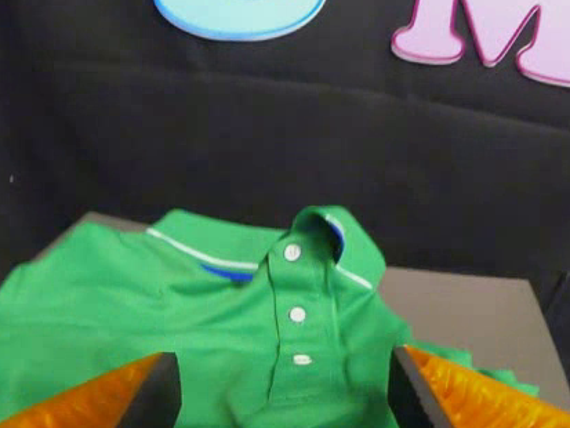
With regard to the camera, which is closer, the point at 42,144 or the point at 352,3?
the point at 352,3

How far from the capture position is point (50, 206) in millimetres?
841

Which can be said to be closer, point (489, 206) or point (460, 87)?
point (460, 87)

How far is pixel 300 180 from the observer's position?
2.523ft

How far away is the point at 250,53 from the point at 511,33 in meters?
0.422

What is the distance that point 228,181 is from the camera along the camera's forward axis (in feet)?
2.554

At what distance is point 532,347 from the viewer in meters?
0.262

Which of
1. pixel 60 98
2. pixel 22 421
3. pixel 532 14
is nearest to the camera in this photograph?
pixel 22 421

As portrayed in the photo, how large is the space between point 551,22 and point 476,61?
0.160 meters

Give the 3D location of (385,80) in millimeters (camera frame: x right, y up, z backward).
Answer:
(158, 235, -663)

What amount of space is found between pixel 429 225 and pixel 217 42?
0.520 m

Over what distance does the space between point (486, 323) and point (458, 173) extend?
50.8 cm

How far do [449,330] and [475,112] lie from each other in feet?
1.715

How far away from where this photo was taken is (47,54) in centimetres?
66.4

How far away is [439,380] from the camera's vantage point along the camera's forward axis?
0.128 meters

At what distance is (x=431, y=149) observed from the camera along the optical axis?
0.720m

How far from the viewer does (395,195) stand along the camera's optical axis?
0.772 m

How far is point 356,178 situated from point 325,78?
204 mm

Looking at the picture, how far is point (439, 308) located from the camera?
0.303m

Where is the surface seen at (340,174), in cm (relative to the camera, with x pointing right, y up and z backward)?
(9.3, 7.5, -75.7)

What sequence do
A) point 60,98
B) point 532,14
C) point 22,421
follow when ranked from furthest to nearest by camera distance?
point 60,98
point 532,14
point 22,421

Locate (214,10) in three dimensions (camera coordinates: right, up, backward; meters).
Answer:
(-0.108, 0.352, -0.616)

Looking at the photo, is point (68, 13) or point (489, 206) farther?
point (489, 206)
